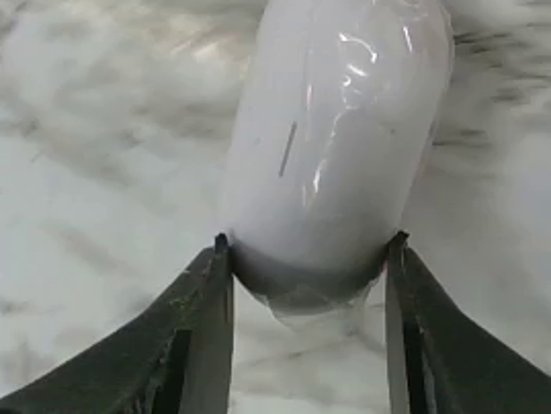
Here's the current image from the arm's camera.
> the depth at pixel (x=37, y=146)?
7.3 in
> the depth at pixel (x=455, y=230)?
6.6 in
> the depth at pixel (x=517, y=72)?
5.9 in
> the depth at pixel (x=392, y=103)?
5.0 in
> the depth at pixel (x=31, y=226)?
7.7 in
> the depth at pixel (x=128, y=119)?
7.0 in
